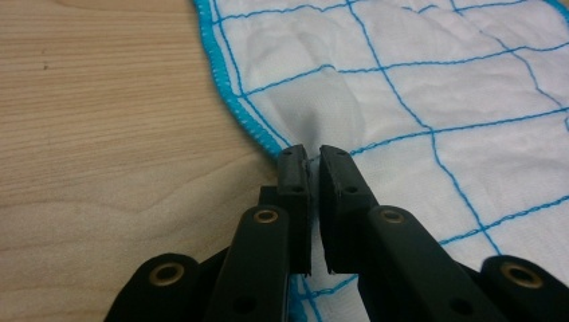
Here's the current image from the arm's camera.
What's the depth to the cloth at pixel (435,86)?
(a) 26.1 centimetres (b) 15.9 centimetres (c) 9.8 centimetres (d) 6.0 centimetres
b

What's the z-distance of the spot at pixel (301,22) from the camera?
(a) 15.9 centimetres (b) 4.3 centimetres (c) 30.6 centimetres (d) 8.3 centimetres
a

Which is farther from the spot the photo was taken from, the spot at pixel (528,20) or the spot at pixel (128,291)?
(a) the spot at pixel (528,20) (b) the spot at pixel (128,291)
a

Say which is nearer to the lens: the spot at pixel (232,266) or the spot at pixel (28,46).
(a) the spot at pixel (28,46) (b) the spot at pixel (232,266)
b

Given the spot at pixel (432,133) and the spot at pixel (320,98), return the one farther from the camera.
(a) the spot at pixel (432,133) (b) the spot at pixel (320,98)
a

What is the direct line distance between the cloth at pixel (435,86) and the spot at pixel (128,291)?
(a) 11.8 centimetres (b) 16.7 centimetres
b

